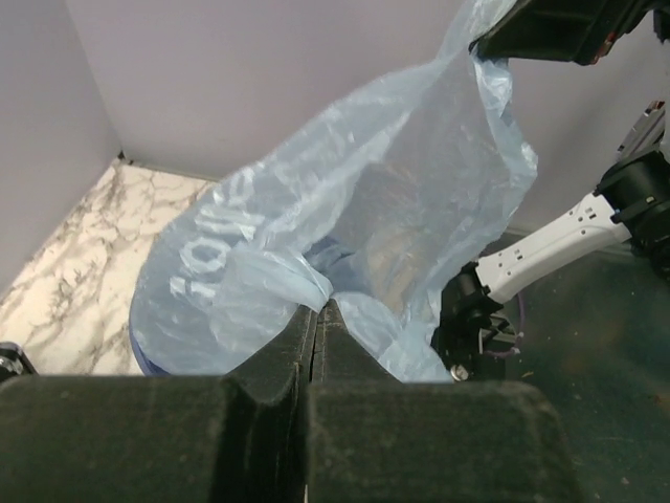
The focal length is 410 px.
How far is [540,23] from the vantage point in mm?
239

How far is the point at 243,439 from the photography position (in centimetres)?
4.5

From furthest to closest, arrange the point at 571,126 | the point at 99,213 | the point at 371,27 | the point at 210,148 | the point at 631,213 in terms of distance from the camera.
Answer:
1. the point at 210,148
2. the point at 99,213
3. the point at 571,126
4. the point at 371,27
5. the point at 631,213

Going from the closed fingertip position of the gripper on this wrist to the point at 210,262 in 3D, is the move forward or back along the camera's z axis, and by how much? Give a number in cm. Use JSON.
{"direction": "forward", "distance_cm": 3.1}

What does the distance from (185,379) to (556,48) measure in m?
0.303

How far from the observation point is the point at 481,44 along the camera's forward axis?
23.0cm

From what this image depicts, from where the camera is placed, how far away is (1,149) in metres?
0.659

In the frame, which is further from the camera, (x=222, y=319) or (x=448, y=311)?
(x=448, y=311)

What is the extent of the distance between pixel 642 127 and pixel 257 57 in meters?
0.681

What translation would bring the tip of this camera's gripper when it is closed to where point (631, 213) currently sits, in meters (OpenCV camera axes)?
(0.357, -0.070, 0.334)

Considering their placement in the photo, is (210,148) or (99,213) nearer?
(99,213)

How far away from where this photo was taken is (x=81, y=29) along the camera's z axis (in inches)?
30.00

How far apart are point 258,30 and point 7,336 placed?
65.4 centimetres

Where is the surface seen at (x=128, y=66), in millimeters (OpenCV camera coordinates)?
(-413, -374, 799)

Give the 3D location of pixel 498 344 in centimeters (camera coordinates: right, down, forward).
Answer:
(28.2, 15.4, 71.6)

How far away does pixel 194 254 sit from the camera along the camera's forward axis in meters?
0.182

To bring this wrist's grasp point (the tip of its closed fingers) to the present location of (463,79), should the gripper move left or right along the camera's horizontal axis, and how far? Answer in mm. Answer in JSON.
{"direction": "right", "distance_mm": 75}

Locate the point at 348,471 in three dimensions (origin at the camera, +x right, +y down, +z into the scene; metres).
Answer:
(0.001, 0.016, 0.030)

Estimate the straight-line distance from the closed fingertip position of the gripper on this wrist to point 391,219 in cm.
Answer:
8.3

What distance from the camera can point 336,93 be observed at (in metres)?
0.759

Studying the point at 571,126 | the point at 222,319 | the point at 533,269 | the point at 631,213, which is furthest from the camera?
the point at 571,126

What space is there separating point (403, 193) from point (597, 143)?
0.702 meters

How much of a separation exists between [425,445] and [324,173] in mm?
189

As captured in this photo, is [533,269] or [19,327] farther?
[19,327]

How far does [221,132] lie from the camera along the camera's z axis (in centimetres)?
87.3

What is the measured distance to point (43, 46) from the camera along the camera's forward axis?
0.702 m

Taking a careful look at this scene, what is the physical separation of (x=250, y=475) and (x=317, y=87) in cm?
78.6
